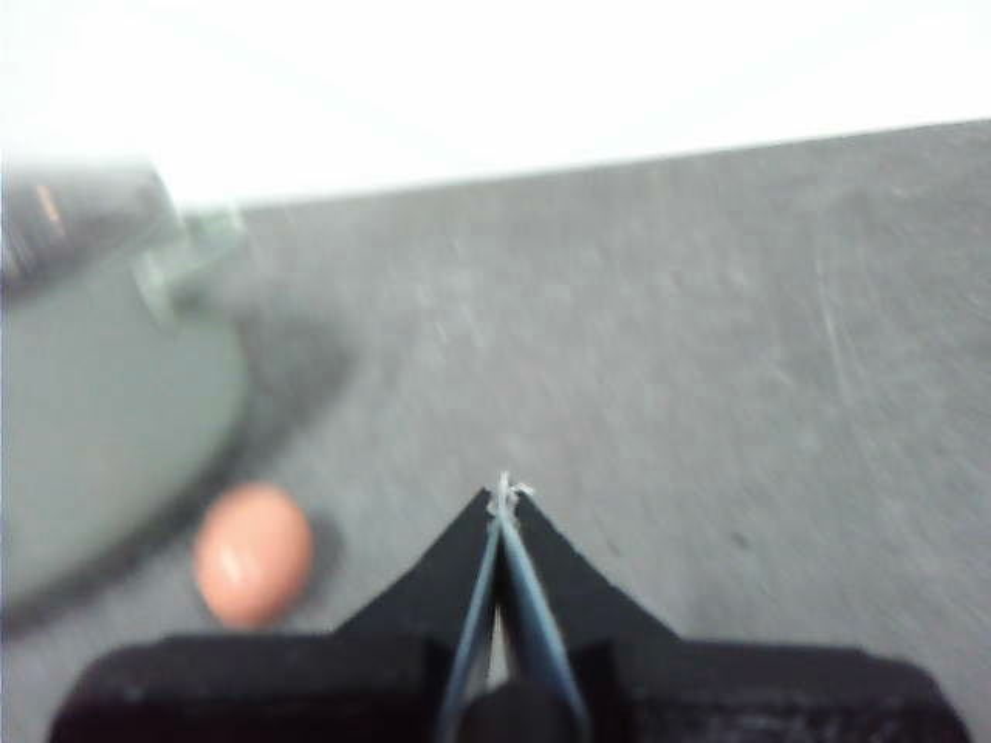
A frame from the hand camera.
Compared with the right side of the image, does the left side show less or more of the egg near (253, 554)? More.
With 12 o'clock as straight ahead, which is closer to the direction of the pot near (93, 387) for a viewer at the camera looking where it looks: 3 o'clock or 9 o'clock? 9 o'clock.
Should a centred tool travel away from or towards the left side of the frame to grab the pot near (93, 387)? Towards.
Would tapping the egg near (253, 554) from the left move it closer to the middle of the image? Yes.
